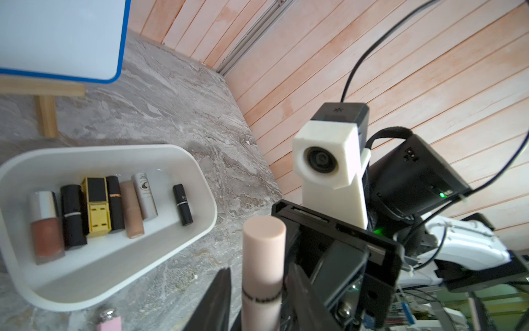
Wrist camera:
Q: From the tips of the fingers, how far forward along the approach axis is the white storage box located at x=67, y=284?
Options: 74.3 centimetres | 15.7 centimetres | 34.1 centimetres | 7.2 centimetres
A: 7.2 centimetres
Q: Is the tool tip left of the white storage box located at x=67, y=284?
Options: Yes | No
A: No
